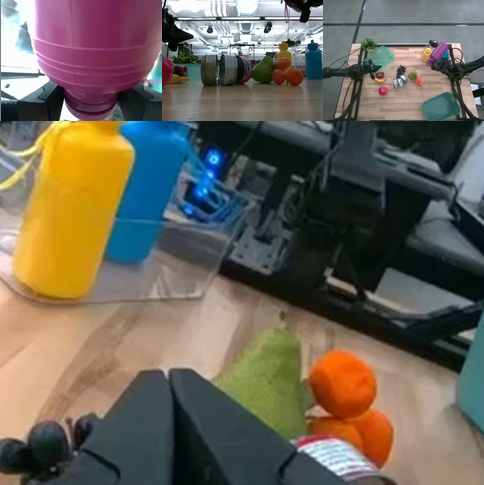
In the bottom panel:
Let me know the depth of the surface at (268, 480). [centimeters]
7.1 centimeters
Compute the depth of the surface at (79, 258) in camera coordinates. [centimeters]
49.7 centimeters
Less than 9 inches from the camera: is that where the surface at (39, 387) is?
Nope
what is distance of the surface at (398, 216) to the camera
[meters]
1.061 meters
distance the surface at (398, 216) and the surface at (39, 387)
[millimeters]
777 millimeters
